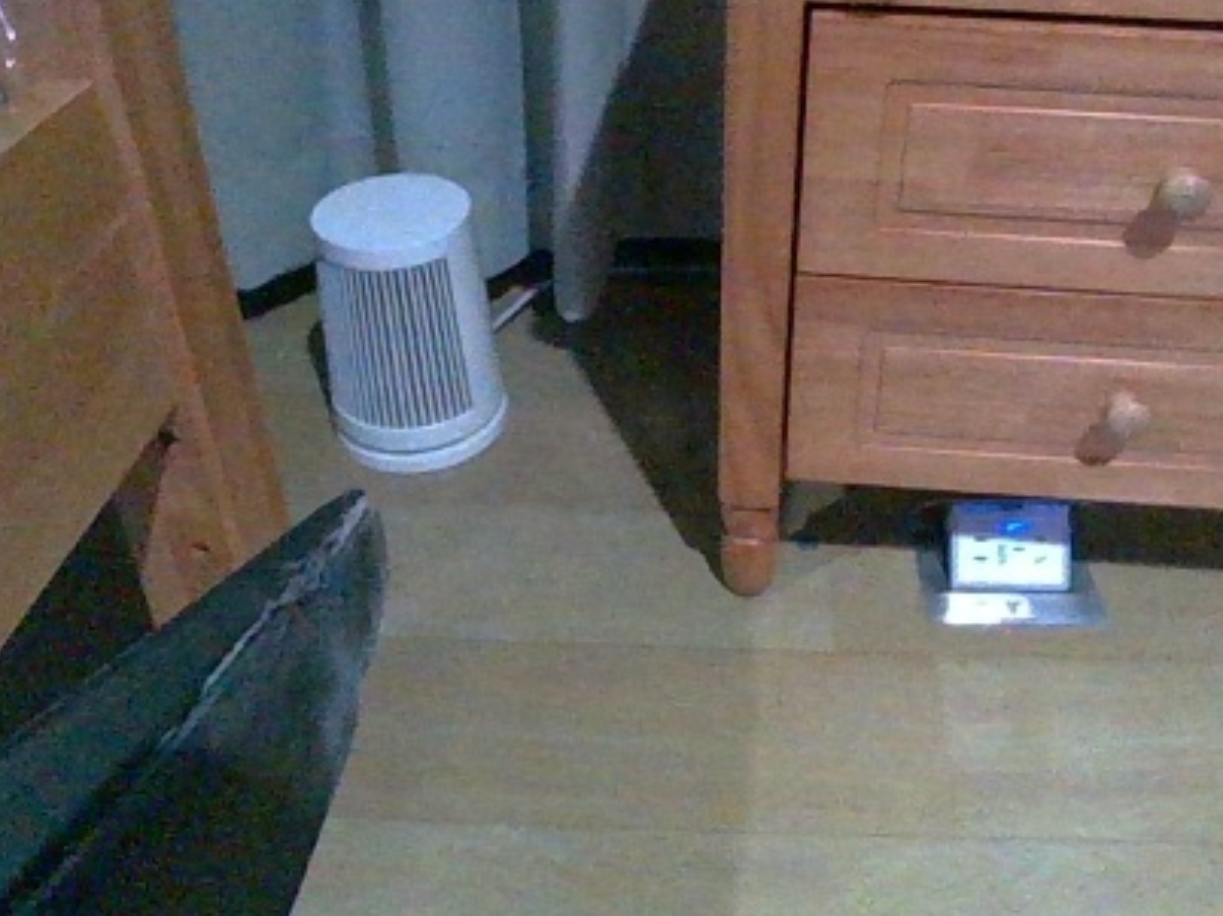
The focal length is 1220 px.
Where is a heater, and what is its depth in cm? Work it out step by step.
Pixel: (409, 321)
Edges: (378, 178), (430, 469)
Span in the image = sqrt((430 - 378)**2 + (469 - 178)**2) = 296 px
Physical span ~ 21.9 cm
Distance = focal length * physical span / span in the image = 1220 * 21.9 / 296 = 90.3 cm
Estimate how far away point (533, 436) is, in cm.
94.3
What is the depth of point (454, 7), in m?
0.89
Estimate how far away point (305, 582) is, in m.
0.09
